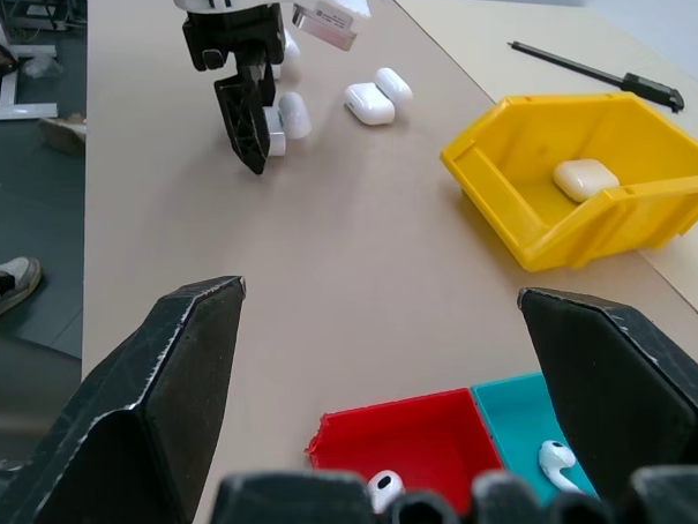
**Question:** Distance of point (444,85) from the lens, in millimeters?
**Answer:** 485 millimeters

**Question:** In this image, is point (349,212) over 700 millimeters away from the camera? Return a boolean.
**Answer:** False

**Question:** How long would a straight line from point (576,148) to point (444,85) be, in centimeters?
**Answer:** 16.4 centimeters

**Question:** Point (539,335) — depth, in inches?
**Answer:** 3.7 inches

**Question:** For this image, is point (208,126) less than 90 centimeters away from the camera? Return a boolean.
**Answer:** True

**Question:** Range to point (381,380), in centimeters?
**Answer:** 24.0 centimeters

